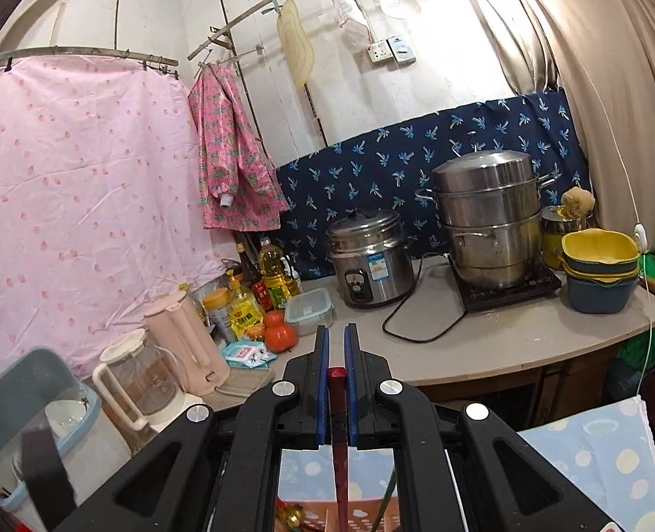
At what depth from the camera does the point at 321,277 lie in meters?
1.256

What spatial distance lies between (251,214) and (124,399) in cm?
83.2

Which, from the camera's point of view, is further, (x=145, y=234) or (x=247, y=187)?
(x=247, y=187)

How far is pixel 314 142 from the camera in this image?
3.558 feet

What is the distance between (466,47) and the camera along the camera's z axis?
73.2cm

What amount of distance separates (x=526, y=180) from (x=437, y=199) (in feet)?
0.791

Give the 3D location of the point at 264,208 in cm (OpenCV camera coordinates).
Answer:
(-25.2, -22.7, 106.5)

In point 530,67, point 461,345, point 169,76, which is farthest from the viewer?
point 169,76

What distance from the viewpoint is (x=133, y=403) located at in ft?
1.471

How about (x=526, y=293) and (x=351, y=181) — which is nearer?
(x=526, y=293)

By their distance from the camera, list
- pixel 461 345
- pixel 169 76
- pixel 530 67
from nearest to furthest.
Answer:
pixel 461 345, pixel 530 67, pixel 169 76

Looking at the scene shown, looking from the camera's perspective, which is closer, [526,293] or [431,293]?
[526,293]

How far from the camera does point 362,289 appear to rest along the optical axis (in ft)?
2.628

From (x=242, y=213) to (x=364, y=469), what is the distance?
0.979 metres

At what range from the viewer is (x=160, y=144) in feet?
2.776

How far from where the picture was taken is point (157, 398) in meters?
0.480

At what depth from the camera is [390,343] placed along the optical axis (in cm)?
64.8

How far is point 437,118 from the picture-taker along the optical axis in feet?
2.625

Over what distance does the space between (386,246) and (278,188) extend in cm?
52.2

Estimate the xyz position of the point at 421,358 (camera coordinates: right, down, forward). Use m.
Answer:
(0.203, 0.201, 0.556)

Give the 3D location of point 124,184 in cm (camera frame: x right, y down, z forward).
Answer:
(-66.0, -26.1, 69.4)

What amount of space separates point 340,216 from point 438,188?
19.27 inches

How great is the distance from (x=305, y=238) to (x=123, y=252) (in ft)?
2.404
